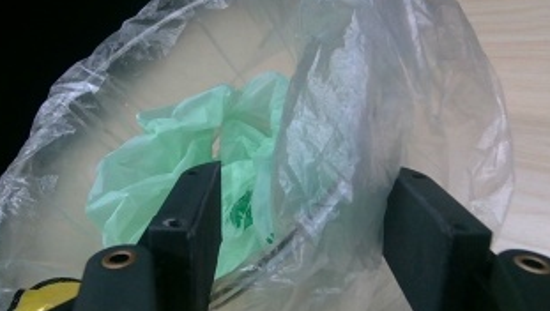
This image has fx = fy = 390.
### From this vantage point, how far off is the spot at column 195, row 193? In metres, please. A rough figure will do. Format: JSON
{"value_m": 0.09}

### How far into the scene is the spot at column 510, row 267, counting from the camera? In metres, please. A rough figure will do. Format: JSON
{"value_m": 0.07}

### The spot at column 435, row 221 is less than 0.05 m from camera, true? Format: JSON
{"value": false}

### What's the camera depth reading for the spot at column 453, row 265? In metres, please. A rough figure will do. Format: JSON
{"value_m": 0.07}

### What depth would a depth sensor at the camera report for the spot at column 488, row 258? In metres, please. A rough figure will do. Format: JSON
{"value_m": 0.07}

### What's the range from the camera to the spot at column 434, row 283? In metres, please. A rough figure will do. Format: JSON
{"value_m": 0.08}

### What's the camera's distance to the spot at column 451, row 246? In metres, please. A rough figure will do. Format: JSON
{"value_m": 0.07}

